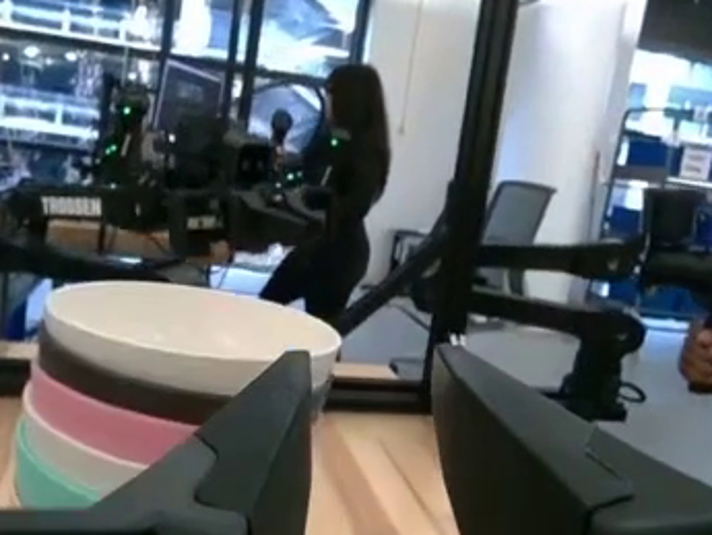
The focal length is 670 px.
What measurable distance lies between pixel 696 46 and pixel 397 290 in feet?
17.42

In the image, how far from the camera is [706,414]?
389.0 cm

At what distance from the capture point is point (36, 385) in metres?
0.29

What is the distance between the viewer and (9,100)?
439.5cm

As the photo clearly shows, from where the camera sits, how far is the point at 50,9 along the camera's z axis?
14.427ft

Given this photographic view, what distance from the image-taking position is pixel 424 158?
523.7 centimetres

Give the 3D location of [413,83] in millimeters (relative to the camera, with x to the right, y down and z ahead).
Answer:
(428, -1399, 5127)

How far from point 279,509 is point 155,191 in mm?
686

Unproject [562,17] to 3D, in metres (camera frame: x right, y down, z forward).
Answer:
(1.381, -1.685, 4.588)

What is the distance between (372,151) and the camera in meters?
2.34

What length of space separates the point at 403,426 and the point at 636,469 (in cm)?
77.2

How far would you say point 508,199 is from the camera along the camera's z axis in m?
3.49

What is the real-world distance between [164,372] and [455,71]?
520.8cm

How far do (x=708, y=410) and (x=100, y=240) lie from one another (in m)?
4.07

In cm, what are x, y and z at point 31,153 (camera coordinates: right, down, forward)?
(-225.1, -78.6, 446.5)

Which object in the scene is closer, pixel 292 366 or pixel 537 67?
pixel 292 366

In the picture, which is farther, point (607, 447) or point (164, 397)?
point (164, 397)

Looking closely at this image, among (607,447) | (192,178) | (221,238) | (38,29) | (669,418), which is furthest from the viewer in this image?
(38,29)

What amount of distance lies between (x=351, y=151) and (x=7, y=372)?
5.383 feet

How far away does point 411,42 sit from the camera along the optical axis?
506.6cm

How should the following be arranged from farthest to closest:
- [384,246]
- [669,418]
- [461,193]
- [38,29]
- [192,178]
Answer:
1. [384,246]
2. [38,29]
3. [669,418]
4. [461,193]
5. [192,178]

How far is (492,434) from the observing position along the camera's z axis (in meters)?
0.08

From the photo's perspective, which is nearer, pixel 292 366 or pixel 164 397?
pixel 292 366
